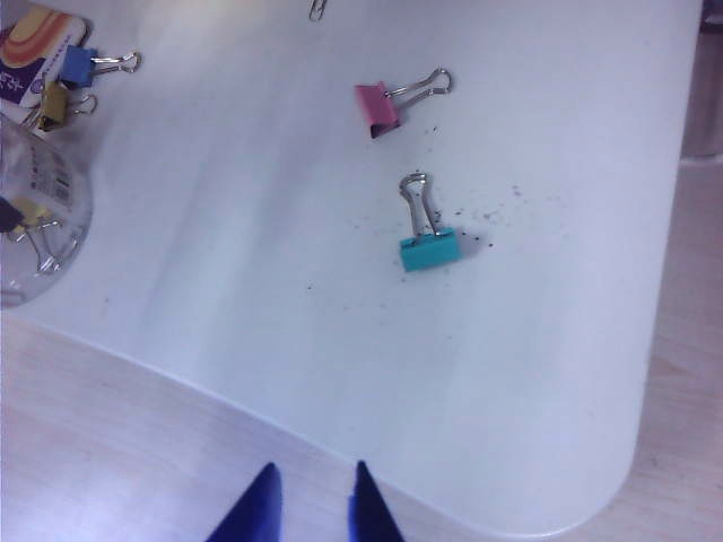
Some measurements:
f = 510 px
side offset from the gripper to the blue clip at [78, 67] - left 17.4 cm
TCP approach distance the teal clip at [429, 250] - 13.6 cm
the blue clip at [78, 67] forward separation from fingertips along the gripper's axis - 26.8 cm
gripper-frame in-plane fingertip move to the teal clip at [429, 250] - right 3.3 cm, down 2.9 cm
